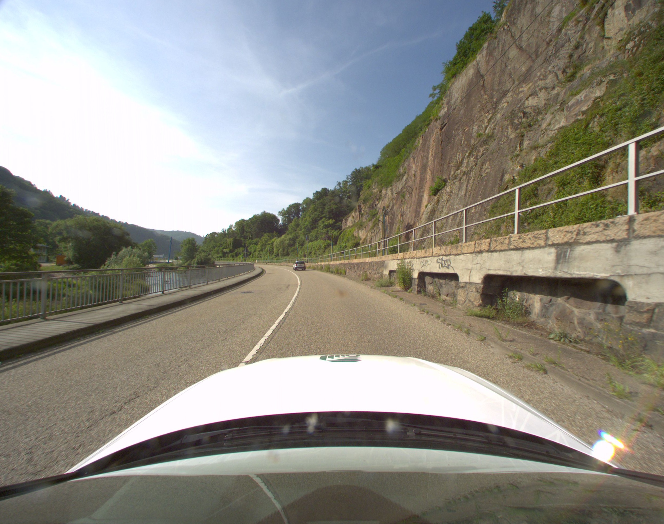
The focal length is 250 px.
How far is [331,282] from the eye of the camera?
719 inches

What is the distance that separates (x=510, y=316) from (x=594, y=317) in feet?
5.23

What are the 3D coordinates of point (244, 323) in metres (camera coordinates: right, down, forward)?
(-2.44, 1.64, 6.58)

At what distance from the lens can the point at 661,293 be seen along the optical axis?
2.92 m

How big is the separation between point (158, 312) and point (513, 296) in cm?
1057

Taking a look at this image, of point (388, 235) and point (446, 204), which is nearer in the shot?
point (446, 204)

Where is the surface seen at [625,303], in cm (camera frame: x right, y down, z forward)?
(375, 55, 322)

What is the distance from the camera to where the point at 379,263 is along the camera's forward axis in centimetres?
1617

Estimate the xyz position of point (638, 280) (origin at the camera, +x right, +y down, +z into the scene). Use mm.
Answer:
(3820, 244, 3148)

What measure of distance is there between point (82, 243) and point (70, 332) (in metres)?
91.1

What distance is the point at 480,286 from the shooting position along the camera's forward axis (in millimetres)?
6248

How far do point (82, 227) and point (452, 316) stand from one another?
9520cm

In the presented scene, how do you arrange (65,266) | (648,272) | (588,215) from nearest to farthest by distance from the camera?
1. (648,272)
2. (588,215)
3. (65,266)

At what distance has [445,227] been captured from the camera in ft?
76.1

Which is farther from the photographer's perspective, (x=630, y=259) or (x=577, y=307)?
(x=577, y=307)

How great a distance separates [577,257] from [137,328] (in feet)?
30.7

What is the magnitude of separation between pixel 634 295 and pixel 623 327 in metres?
0.43

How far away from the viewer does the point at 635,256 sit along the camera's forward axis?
3.19 metres

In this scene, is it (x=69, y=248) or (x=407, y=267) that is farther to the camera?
(x=69, y=248)

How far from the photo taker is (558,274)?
4.24m

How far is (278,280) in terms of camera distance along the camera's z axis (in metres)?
21.9

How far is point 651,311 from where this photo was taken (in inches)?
118

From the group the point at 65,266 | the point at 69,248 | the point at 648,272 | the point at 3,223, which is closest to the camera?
the point at 648,272
